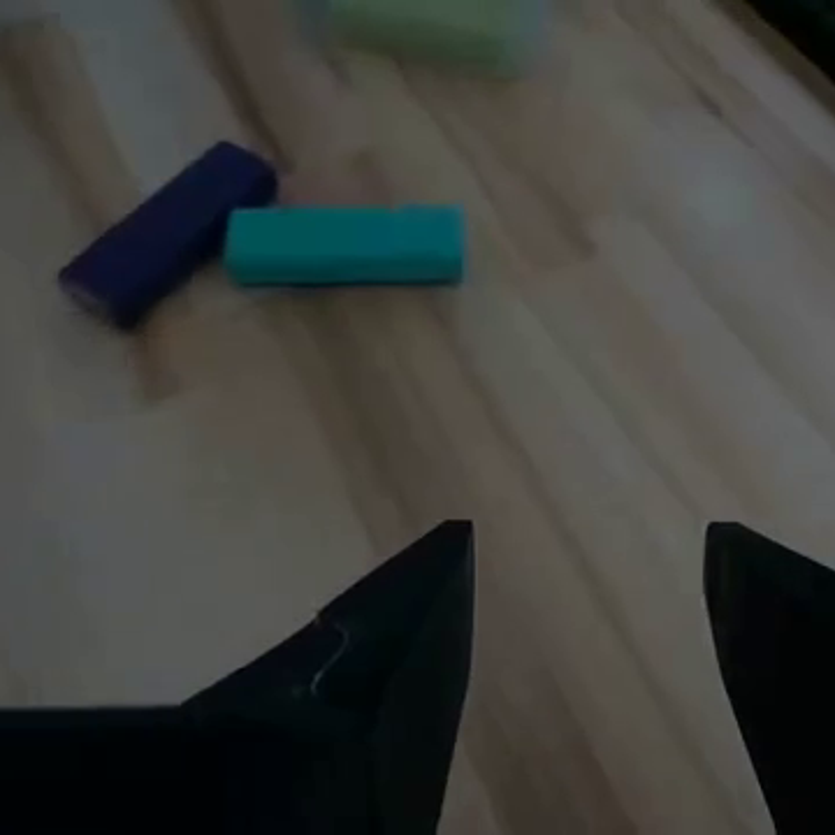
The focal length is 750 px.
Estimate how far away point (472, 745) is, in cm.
18.7
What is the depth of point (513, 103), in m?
0.309
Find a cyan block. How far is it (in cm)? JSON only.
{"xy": [307, 244], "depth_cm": 24.2}
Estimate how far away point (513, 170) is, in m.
0.289
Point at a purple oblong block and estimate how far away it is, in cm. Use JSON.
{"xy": [168, 240], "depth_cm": 23.8}
